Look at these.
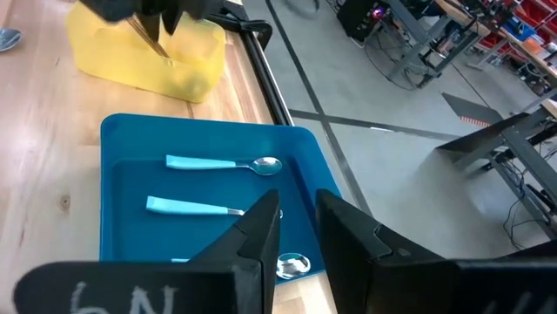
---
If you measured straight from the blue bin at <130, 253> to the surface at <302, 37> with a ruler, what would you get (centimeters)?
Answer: The distance is about 277 centimeters.
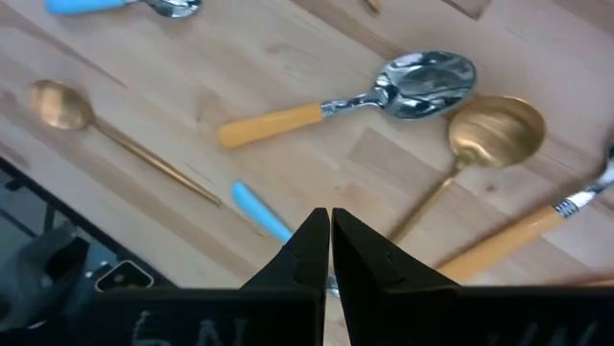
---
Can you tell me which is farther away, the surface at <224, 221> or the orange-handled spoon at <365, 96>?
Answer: My answer is the surface at <224, 221>.
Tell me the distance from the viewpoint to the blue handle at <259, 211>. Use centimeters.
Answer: 27 centimeters.
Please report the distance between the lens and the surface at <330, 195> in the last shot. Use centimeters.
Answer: Estimated at 25 centimeters.
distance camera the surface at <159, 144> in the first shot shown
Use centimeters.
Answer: The surface at <159, 144> in the first shot shown sits about 32 centimeters away.
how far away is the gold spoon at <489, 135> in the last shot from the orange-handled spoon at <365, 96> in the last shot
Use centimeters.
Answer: They're about 8 centimeters apart.
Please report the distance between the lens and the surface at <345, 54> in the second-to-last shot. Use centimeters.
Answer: Looks like 294 centimeters.
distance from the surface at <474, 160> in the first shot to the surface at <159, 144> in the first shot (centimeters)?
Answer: That's roughly 291 centimeters.
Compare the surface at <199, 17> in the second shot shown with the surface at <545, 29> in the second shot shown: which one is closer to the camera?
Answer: The surface at <545, 29> in the second shot shown, it seems.
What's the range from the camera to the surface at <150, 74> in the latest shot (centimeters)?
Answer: Depth: 27 centimeters.
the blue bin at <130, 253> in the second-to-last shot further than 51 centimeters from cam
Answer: nope
